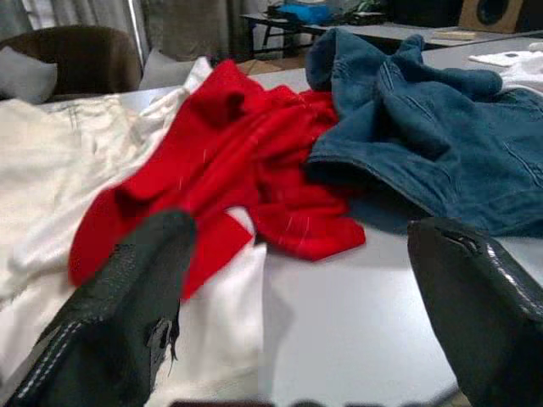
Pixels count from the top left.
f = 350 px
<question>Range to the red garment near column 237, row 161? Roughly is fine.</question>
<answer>23 centimetres</answer>
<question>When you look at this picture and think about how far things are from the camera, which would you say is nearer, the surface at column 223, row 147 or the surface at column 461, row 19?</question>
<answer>the surface at column 223, row 147</answer>
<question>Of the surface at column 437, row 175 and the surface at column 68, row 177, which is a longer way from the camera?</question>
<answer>the surface at column 68, row 177</answer>
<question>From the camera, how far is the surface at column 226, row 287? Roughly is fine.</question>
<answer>18 centimetres</answer>
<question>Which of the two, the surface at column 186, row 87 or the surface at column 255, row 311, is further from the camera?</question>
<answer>the surface at column 186, row 87</answer>
